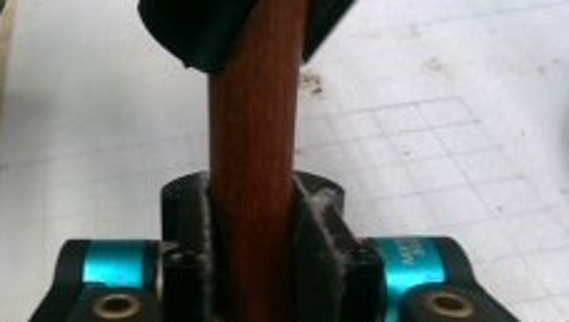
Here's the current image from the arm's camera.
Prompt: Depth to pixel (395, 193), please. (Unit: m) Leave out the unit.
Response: 0.251

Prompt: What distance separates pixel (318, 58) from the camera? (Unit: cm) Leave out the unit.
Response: 32.6

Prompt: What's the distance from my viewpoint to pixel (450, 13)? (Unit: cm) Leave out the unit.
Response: 36.5

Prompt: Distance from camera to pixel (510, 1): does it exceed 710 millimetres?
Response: No.

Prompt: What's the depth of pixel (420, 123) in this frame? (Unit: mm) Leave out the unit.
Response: 287

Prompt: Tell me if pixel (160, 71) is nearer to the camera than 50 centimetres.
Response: Yes.

